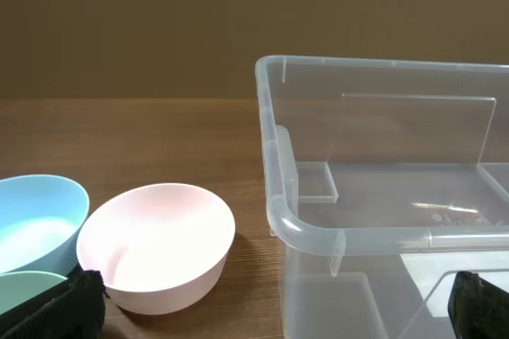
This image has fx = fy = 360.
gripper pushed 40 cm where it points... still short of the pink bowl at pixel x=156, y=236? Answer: No
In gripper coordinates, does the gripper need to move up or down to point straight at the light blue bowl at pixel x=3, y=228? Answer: Down
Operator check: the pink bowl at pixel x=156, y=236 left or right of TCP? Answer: Left
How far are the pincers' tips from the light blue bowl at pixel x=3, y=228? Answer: 34.5 cm
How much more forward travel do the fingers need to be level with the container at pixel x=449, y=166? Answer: 34.3 cm
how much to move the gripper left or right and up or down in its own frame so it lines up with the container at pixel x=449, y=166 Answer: 22.0 cm to the right, 13.8 cm down
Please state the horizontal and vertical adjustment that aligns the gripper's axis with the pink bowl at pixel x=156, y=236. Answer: 11.2 cm to the left, 13.5 cm down
